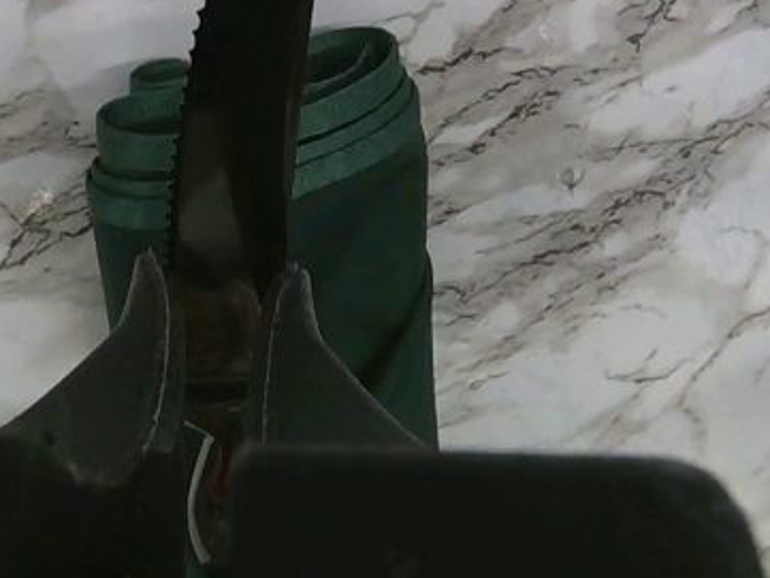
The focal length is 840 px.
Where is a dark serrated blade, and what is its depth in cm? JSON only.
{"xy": [239, 109], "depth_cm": 12.5}
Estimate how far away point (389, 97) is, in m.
0.18
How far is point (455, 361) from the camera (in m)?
0.25
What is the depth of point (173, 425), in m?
0.08
